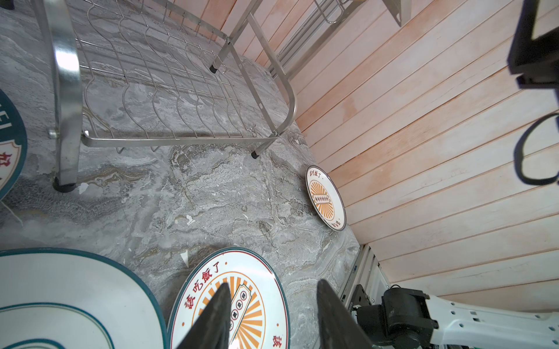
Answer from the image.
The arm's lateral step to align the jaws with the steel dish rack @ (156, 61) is 214 millimeters left.
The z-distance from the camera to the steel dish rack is 354 millimeters.
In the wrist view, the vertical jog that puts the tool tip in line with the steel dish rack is 106 millimeters up.
